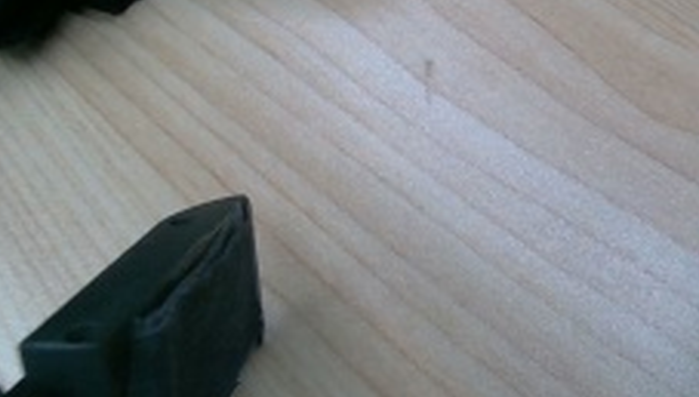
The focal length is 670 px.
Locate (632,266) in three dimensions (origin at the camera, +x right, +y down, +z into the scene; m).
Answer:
(0.046, 0.011, 0.103)

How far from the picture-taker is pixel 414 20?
13.2 centimetres

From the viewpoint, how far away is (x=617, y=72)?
11.9cm

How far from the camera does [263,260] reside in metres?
0.114

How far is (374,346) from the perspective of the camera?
0.104m

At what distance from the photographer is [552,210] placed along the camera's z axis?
109 mm

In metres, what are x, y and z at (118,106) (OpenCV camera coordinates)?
(-0.042, -0.017, 0.132)

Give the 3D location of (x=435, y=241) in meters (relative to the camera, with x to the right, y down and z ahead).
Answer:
(0.015, 0.007, 0.110)

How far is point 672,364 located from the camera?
0.095m

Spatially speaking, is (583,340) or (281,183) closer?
(583,340)

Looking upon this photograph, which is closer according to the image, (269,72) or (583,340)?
(583,340)

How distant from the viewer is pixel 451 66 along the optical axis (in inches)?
4.93

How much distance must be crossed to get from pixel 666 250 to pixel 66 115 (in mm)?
109

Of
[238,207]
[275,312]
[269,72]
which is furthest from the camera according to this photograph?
[269,72]

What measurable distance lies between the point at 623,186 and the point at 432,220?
33 mm

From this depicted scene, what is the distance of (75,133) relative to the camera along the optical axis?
0.130m

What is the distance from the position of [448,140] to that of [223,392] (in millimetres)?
60

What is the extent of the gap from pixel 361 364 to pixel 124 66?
75mm

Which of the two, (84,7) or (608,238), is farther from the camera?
(84,7)

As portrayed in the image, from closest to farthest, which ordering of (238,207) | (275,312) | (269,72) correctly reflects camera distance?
(238,207) < (275,312) < (269,72)

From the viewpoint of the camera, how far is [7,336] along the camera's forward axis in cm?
11.4

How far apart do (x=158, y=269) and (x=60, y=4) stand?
0.092m
